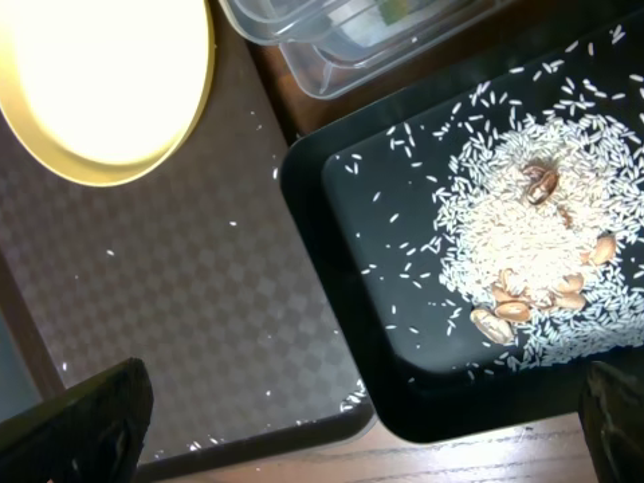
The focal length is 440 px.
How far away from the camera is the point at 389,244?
0.27 metres

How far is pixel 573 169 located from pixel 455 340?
0.12 m

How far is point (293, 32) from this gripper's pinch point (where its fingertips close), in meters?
0.15

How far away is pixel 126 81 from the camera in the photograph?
317 millimetres

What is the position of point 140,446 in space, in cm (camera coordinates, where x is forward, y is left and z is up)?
(9.6, 3.8, -4.4)

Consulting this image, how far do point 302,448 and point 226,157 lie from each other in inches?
8.28

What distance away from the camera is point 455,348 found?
0.27 meters

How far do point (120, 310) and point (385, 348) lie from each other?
0.21 metres

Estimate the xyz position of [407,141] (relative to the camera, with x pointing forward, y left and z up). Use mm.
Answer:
(256, -51, 60)

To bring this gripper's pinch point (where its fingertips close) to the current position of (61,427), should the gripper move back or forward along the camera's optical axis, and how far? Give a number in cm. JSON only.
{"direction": "back", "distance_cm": 2.2}

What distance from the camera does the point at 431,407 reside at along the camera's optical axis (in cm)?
27.2

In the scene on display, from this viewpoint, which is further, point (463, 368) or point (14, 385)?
point (14, 385)

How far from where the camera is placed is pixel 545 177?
231mm

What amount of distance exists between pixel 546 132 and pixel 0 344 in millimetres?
458

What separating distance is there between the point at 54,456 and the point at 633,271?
262mm

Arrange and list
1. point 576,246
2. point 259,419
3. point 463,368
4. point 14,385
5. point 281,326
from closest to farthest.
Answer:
1. point 576,246
2. point 463,368
3. point 281,326
4. point 259,419
5. point 14,385

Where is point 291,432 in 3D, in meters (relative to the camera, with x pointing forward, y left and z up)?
(0.320, 0.021, -0.139)

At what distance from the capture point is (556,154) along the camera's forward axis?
22.8 cm

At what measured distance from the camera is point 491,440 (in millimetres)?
272

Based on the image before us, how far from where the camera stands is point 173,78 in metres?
0.30

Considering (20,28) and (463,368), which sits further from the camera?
(20,28)

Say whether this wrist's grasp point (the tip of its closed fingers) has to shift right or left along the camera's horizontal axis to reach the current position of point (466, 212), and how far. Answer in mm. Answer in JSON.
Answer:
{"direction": "right", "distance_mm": 77}

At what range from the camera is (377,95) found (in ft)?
0.85

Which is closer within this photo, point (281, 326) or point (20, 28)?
point (281, 326)

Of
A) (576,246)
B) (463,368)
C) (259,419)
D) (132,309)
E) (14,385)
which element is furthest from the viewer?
(14,385)

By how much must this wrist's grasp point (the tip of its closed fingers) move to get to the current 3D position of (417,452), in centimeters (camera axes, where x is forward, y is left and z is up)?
(19.7, -5.8, -11.0)

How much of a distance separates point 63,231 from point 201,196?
13.4 cm
